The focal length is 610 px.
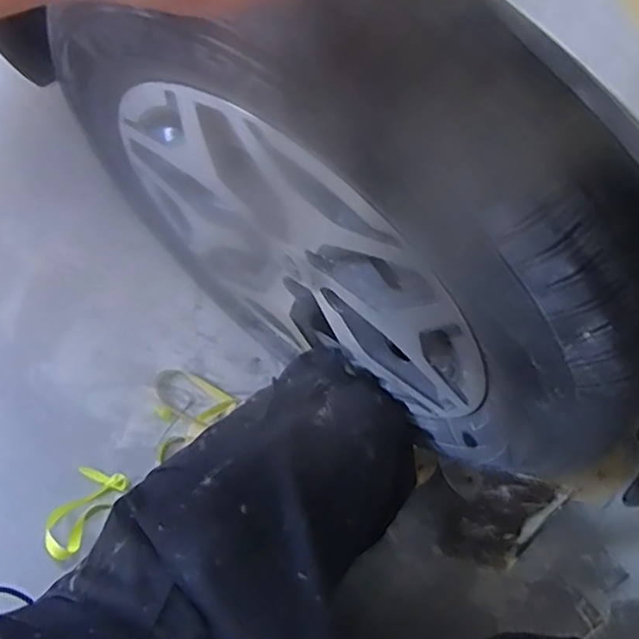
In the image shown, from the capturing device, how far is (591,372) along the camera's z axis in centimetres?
50.6

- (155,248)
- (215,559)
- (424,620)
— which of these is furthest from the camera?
(155,248)

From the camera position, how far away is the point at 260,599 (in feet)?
1.776

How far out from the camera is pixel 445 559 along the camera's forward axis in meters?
0.835

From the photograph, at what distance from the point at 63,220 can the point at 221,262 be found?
0.456 metres

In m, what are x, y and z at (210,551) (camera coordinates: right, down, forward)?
(-0.095, 0.201, 0.553)

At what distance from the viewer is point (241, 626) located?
1.692ft

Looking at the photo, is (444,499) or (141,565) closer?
(141,565)

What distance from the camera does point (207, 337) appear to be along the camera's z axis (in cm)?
97.8

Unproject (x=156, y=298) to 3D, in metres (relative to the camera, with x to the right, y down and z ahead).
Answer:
(-0.268, -0.036, 1.007)

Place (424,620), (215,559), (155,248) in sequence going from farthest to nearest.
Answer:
(155,248) → (424,620) → (215,559)

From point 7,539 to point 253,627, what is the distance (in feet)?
1.772

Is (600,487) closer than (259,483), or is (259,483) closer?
(259,483)

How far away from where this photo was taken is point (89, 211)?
1.056 metres

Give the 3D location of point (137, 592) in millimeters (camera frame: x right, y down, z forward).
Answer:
(-154, 230, 540)

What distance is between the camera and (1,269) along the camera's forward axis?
1044mm

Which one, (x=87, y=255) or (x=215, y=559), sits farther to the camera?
(x=87, y=255)

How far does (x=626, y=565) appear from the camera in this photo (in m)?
0.857

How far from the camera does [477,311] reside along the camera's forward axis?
21.16 inches

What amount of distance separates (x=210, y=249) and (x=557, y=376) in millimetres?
425

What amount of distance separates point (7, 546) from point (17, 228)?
1.710ft

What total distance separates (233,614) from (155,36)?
1.488 ft

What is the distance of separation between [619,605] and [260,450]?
1.850 ft
